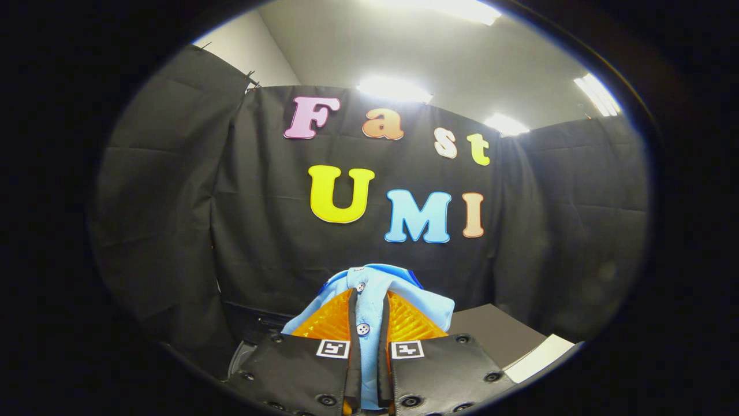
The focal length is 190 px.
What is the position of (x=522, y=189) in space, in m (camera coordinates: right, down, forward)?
(0.958, -0.193, 0.935)

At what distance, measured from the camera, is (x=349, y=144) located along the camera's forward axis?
3.019 ft

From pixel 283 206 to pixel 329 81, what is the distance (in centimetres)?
276.6

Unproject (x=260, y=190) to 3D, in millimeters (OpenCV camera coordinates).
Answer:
(-527, -136, 759)

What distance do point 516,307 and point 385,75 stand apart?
3340 mm

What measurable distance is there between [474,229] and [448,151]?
1.863 feet

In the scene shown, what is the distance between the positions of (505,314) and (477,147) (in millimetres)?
1178

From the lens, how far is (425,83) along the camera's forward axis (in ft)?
6.946

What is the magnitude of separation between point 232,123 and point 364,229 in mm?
982

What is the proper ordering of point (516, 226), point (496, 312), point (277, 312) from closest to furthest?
point (496, 312) < point (277, 312) < point (516, 226)

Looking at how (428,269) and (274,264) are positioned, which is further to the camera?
(428,269)

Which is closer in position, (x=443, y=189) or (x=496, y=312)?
(x=496, y=312)

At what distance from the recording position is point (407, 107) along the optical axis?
0.998 meters

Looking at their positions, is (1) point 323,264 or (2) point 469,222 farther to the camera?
(2) point 469,222

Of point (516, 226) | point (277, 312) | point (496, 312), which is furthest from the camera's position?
point (516, 226)

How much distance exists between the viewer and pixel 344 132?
91.2 centimetres

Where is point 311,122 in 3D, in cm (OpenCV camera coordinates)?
(-33.6, -57.6, 85.7)

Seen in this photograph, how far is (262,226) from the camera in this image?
0.763 m

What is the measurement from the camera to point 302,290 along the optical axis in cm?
83.5

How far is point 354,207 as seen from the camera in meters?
0.928

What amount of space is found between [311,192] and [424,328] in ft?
2.891

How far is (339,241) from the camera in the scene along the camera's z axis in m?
0.906

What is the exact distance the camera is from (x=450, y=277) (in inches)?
39.25
